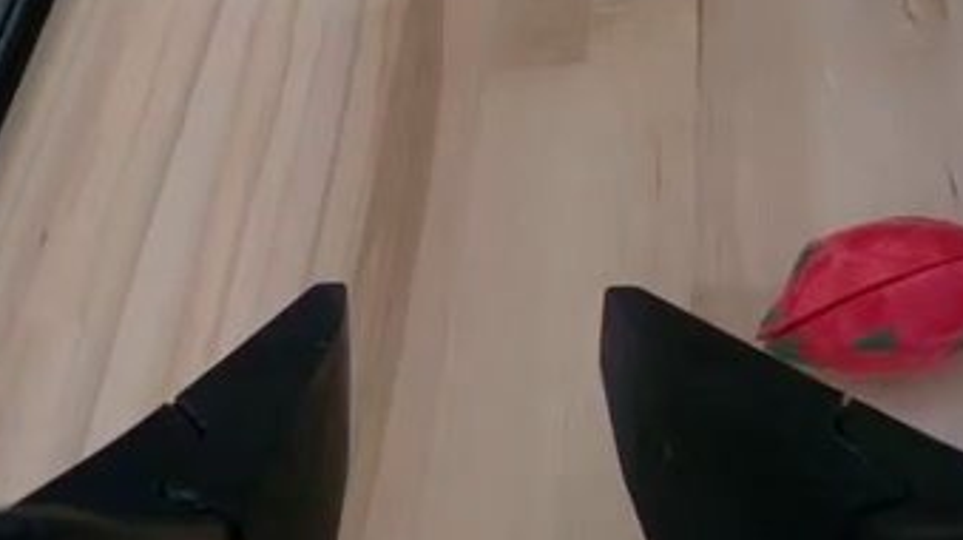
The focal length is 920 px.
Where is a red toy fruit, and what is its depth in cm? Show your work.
Position in the image: (904, 282)
Endpoints: (890, 220), (890, 373)
Size in pixels = 373 - 220 = 153 px
Actual size: about 4.6 cm
Depth = focal length * actual size / size in pixels = 920 * 4.6 / 153 = 27.7 cm
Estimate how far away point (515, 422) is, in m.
0.337
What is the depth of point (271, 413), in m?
0.073
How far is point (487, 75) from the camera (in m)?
0.422
